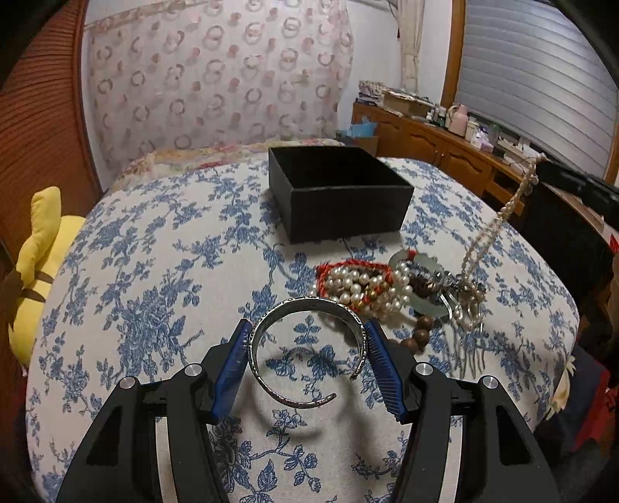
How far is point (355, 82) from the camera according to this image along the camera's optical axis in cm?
178.7

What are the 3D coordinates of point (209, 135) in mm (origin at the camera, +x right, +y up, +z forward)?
(-849, 1096, 1694)

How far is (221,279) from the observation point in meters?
0.19

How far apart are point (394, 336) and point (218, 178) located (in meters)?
0.32

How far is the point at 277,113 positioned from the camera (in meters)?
1.78

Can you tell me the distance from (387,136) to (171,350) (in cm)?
202.0

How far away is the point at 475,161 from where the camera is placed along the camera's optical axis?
1044 millimetres

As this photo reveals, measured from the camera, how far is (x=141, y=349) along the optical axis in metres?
0.13

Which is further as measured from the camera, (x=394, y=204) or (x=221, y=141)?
(x=221, y=141)

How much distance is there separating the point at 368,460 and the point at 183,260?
21.5 cm

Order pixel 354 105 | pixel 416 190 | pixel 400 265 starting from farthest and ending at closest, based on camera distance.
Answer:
1. pixel 354 105
2. pixel 416 190
3. pixel 400 265

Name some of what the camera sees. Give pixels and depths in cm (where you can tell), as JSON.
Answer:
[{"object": "blue-flowered white bedspread", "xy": [154, 271], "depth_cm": 18.6}, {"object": "open black square box", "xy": [340, 195], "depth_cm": 19.9}, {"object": "silver cuff bangle", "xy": [305, 348]}, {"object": "yellow plush toy", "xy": [38, 263]}]

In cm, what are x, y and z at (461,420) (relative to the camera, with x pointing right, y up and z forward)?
(10.4, -10.7, 11.1)

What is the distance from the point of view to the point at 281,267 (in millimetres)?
203

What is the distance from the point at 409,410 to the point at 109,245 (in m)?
0.31

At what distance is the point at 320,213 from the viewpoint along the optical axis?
0.21 metres

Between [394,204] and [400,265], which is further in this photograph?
[394,204]

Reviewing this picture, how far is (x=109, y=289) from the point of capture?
0.540ft
